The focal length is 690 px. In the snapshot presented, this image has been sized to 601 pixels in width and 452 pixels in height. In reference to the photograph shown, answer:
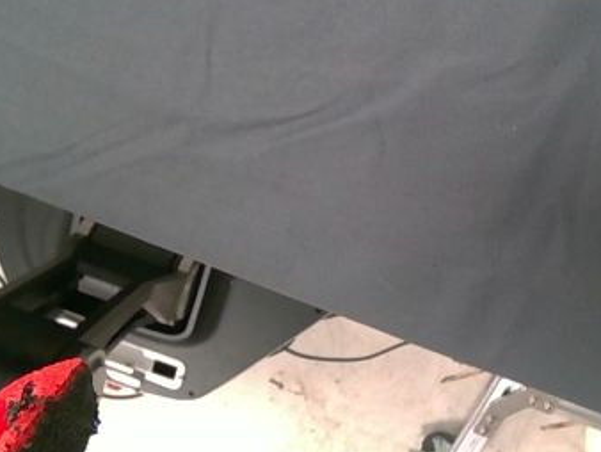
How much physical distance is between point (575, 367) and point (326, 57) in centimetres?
18.9

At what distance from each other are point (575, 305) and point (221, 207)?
171 mm

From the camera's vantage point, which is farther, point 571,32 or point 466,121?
point 466,121

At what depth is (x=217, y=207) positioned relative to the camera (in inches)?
12.65

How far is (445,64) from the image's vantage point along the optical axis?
0.274 meters

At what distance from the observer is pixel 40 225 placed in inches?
42.37

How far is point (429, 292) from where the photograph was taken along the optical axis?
1.049 ft

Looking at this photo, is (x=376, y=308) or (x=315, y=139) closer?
(x=315, y=139)

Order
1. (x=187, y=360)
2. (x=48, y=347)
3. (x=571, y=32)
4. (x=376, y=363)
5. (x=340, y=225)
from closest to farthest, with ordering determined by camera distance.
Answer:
(x=571, y=32) < (x=340, y=225) < (x=48, y=347) < (x=187, y=360) < (x=376, y=363)

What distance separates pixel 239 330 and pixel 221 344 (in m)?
0.041

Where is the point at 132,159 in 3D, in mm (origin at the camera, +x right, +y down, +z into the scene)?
(-75, -31, 318)

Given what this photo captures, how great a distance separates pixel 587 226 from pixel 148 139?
0.199 meters

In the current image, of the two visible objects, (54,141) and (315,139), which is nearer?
(315,139)

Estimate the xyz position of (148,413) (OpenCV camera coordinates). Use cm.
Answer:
(-35.8, 44.6, 169.0)

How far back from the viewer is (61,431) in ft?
0.300

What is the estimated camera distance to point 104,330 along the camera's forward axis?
75.8 cm

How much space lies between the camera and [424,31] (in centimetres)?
27.0

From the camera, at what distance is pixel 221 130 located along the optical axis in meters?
0.304

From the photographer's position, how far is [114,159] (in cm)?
32.0

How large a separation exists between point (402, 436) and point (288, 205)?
1414mm

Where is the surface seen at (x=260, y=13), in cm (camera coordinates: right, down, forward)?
(-1.6, -8.7, 27.9)

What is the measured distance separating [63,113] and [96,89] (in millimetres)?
20

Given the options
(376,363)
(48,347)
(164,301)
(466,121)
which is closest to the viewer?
(466,121)
